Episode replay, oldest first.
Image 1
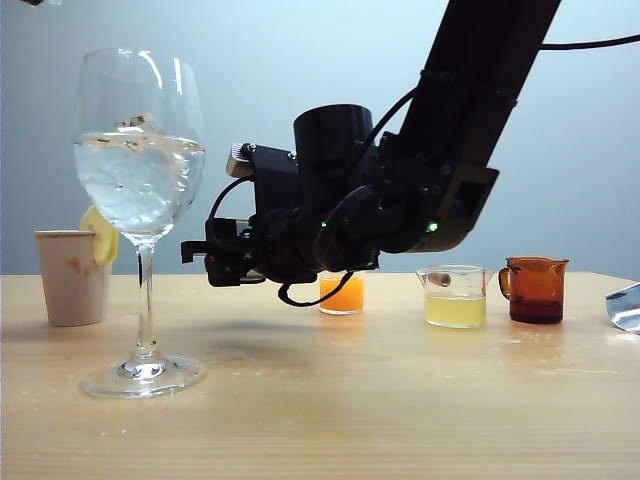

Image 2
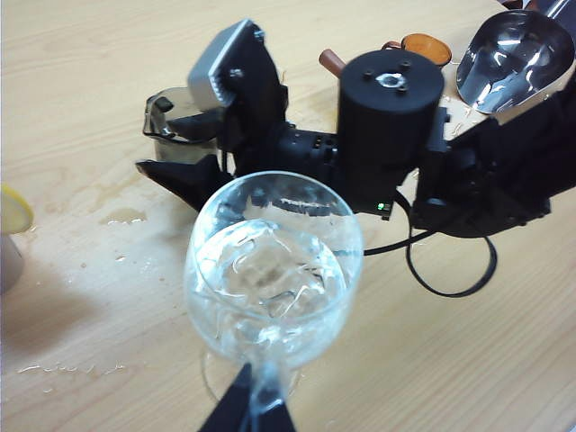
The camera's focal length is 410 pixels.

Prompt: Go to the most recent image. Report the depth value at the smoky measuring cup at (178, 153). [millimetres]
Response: 316 mm

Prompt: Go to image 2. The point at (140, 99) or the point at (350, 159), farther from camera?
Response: The point at (140, 99)

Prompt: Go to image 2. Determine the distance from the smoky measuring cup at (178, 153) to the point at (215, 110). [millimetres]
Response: 76 mm

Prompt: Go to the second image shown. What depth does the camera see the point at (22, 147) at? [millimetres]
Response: 398 mm

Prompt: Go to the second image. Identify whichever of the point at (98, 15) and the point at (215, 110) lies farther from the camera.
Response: The point at (98, 15)

